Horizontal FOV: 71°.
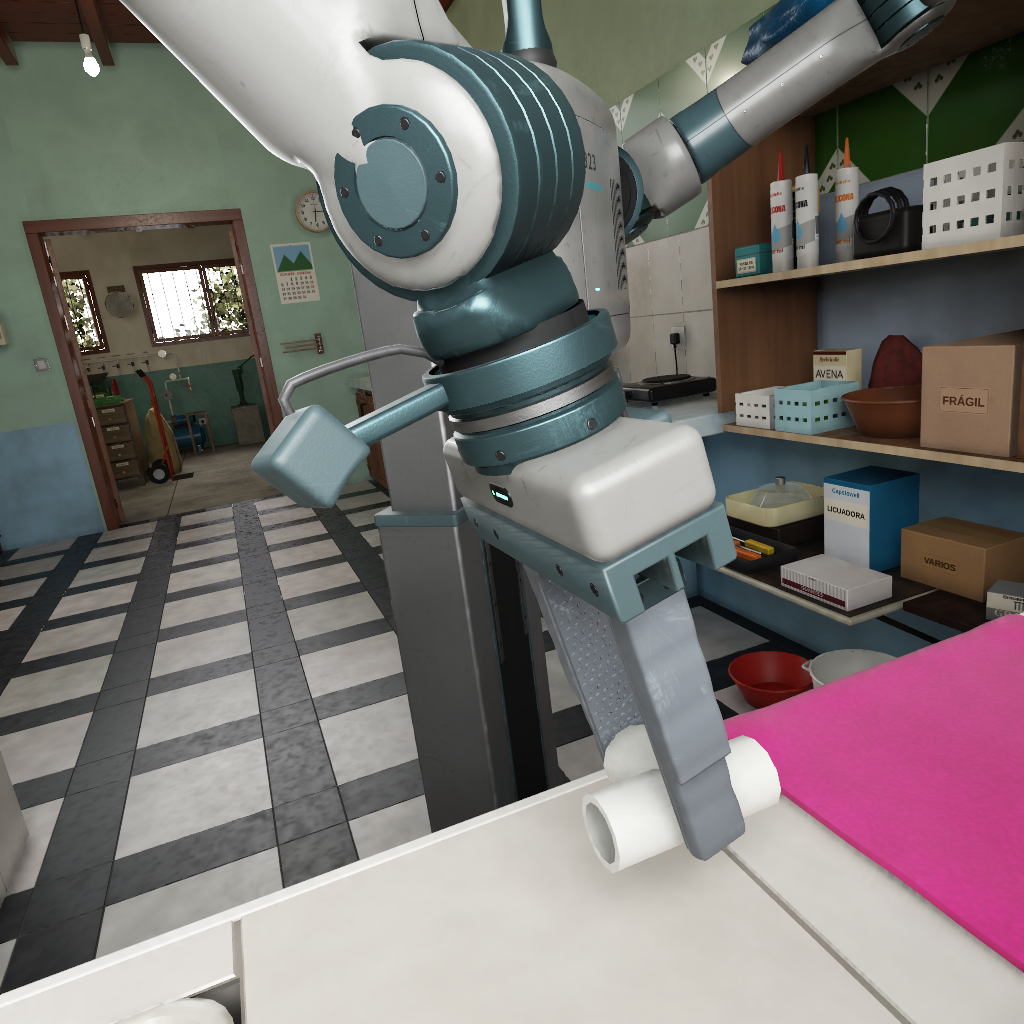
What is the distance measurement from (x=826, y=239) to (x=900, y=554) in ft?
2.895

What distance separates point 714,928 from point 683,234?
253.6 centimetres

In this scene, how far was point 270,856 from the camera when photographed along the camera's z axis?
1.714m

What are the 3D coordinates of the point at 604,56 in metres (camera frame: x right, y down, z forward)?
(0.353, -1.740, 2.746)

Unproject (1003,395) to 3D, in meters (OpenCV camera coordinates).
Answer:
(0.874, -0.207, 1.278)

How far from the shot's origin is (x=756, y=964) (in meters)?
0.306

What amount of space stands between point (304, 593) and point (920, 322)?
280.9cm

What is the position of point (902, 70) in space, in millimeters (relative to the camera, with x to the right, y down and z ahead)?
(863, -975, 1588)

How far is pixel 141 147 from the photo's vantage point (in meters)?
5.069

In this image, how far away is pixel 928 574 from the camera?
1610 mm

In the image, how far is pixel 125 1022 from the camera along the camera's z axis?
1.013ft

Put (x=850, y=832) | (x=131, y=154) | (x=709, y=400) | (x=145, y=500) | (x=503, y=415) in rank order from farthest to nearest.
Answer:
(x=145, y=500)
(x=131, y=154)
(x=709, y=400)
(x=850, y=832)
(x=503, y=415)

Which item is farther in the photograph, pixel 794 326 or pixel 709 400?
pixel 709 400

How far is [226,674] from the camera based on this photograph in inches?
107.42

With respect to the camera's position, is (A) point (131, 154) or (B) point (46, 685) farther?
(A) point (131, 154)

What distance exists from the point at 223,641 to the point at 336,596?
557 mm

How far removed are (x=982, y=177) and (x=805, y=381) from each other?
86.5 cm

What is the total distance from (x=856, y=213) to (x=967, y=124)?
1.128ft

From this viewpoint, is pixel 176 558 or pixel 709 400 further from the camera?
pixel 176 558

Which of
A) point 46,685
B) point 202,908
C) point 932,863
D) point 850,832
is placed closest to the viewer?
point 932,863

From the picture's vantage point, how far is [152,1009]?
1.028ft

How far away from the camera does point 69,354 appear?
5135 mm

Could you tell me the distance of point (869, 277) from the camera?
186.8cm
